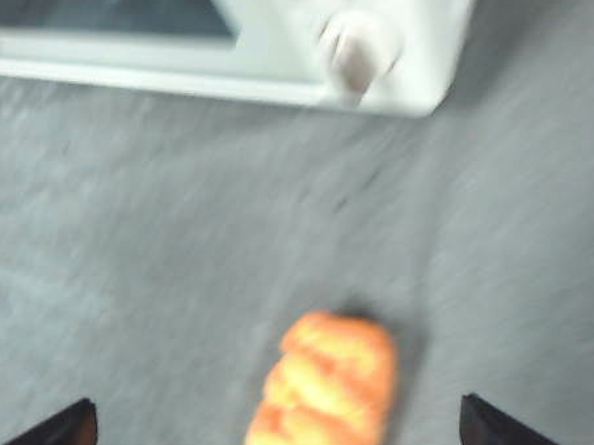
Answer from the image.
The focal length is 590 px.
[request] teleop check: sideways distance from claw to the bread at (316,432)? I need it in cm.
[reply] 1.6 cm to the right
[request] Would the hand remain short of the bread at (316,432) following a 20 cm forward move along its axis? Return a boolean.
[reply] false
